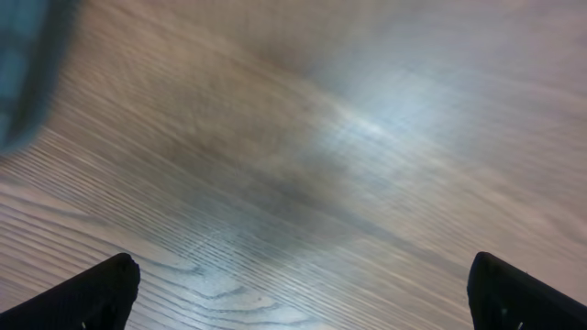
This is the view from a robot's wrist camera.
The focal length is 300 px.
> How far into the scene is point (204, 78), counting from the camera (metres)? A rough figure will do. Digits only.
0.21
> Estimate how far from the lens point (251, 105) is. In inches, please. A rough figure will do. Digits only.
8
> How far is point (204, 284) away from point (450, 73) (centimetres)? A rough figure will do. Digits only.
24
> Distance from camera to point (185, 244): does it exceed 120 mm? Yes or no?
Yes
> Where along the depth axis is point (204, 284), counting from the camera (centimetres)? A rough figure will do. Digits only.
23
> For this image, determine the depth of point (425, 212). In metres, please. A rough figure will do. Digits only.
0.22
